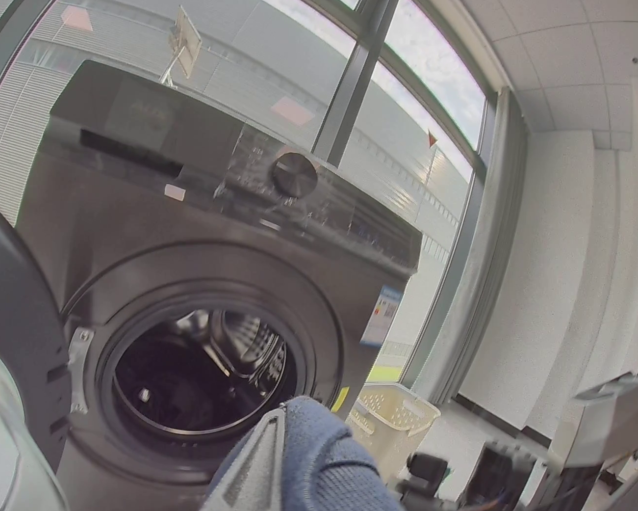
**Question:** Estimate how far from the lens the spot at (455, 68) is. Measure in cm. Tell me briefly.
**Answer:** It's 173.0 centimetres away.

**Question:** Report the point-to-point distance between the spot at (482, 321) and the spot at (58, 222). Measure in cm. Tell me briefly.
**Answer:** I get 250.1 centimetres.

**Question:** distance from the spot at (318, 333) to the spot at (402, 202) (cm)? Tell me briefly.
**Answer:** I get 137.4 centimetres.

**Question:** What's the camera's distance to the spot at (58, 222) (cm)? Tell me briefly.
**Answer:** 18.8 centimetres, roughly.

